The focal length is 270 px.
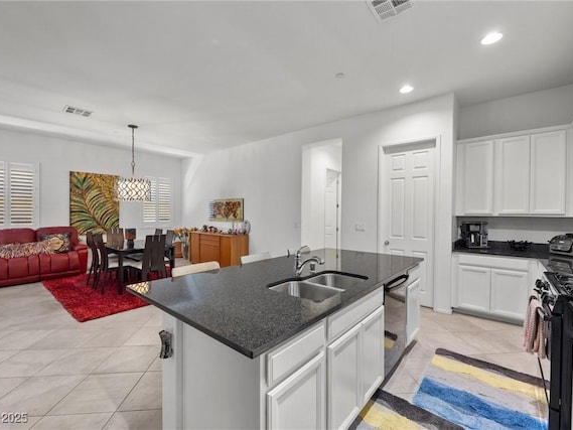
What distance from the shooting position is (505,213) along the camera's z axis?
128 inches

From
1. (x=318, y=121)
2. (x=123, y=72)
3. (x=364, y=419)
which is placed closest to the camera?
(x=364, y=419)

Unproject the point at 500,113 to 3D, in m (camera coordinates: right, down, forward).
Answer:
(2.83, -1.34, 3.52)

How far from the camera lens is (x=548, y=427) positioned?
1537mm

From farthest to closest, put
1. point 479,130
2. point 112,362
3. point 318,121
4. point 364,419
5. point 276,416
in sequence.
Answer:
point 318,121 → point 479,130 → point 112,362 → point 364,419 → point 276,416

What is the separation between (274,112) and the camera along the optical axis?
4154 mm

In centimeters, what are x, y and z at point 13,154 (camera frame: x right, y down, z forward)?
(-514, -114, 528)

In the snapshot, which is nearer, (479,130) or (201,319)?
(201,319)

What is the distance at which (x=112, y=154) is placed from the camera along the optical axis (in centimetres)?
649

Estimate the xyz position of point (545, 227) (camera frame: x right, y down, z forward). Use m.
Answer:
(3.17, 0.15, 3.25)

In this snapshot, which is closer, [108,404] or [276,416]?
[276,416]

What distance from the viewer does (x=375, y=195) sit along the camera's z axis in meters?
4.00

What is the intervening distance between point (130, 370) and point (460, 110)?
16.2 ft

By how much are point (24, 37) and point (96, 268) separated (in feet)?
10.8

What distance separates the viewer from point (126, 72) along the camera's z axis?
9.74 feet

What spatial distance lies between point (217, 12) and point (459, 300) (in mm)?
3926

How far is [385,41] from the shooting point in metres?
2.38

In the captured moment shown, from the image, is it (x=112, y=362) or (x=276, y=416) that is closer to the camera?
(x=276, y=416)

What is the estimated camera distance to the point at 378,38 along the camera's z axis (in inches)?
92.5

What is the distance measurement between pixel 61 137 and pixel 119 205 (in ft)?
5.71

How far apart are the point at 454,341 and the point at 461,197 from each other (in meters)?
1.83

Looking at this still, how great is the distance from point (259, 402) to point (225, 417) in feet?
0.98

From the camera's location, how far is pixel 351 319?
1.52 meters
